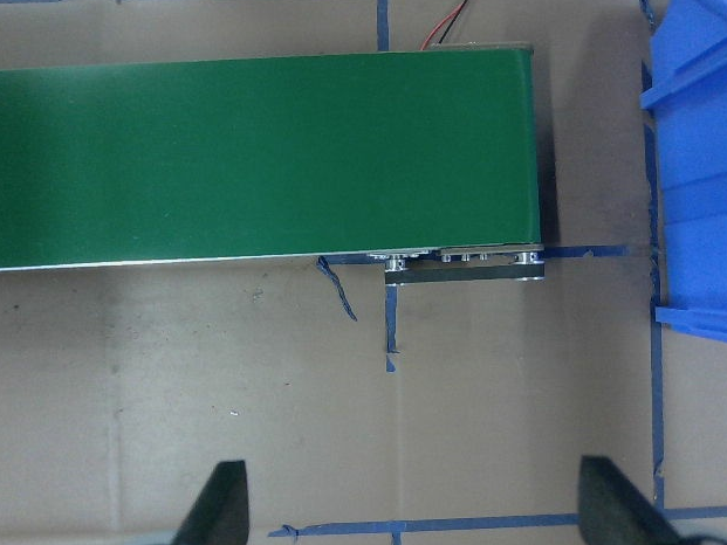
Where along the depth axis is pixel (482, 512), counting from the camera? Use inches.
around 19.0 inches
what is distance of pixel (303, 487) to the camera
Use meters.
around 0.481 meters
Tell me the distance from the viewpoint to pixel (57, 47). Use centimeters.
around 48.2 centimeters
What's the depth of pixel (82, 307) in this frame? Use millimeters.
around 480 millimeters
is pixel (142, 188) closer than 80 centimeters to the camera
yep
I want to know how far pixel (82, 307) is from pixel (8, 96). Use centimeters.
around 17.8 centimeters
